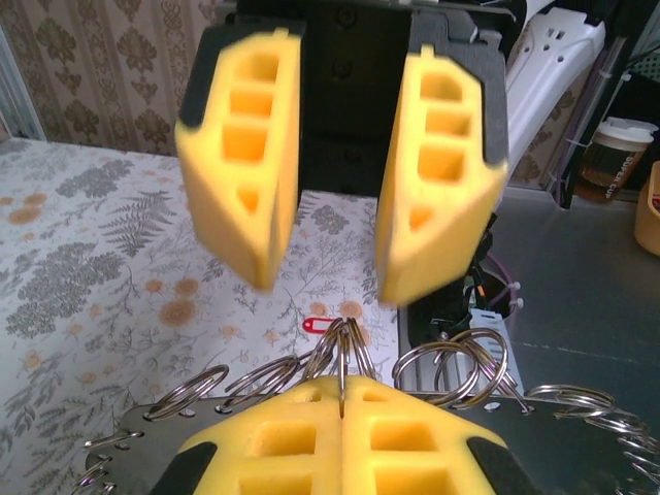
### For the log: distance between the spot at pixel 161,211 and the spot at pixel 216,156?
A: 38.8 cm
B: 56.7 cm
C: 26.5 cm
B

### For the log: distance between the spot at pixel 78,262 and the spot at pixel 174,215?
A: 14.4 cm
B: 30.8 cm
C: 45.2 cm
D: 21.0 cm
A

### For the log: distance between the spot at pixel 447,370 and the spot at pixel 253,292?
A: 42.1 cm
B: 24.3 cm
B

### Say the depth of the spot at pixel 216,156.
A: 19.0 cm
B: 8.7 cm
B

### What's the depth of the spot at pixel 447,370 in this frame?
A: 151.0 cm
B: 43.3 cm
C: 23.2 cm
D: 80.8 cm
B

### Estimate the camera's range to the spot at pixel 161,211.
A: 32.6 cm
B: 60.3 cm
B

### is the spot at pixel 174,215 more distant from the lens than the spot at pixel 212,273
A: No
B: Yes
B

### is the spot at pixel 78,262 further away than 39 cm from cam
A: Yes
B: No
A

